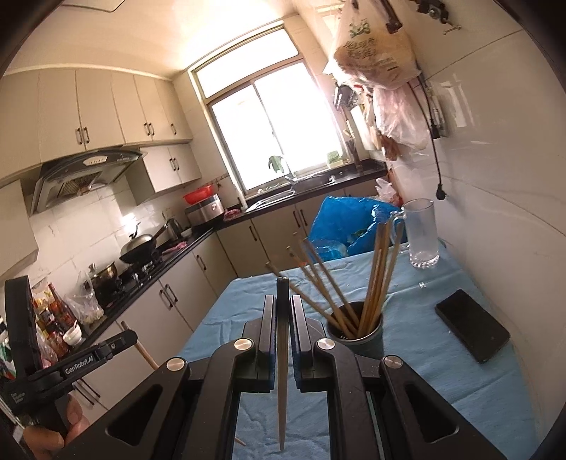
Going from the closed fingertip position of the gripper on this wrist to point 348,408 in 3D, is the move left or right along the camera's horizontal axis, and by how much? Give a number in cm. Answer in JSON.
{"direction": "right", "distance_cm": 1.7}

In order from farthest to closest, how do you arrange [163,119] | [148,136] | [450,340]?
[163,119], [148,136], [450,340]

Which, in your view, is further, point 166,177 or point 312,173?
point 312,173

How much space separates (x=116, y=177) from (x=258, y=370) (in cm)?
192.2

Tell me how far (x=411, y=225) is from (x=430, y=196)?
43.0 centimetres

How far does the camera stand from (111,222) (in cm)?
136.0

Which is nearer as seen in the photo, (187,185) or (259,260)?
(259,260)

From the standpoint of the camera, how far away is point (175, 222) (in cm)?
187.4

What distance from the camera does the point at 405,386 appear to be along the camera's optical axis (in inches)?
1.75

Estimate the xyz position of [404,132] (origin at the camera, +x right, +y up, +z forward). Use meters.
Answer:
(0.404, 0.362, 0.544)

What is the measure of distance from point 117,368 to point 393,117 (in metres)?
1.534

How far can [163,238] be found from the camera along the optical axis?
1850mm

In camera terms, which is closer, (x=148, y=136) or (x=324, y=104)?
(x=148, y=136)

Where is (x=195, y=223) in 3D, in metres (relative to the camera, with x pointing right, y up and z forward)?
(-0.730, 0.189, 1.788)

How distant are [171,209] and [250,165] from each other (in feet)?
3.154

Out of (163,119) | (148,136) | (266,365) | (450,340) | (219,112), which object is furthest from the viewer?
(219,112)

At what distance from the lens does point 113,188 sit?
55.40 inches

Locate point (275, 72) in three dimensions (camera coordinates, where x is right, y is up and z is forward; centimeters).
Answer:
(-3.3, 172.8, 167.7)

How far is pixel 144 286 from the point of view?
102.0 centimetres

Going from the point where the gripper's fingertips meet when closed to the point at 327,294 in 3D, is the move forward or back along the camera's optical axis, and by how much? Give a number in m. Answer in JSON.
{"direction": "forward", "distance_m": 0.176}

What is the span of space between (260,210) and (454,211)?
1.327 meters

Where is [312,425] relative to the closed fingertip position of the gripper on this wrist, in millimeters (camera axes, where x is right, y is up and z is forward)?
(46, -222, 98)

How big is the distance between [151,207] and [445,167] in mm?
2183

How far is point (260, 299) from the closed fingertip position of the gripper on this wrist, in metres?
0.498

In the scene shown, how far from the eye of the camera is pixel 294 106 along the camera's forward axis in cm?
180.2

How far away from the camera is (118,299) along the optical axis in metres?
0.921

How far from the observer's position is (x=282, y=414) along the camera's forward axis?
0.123 metres
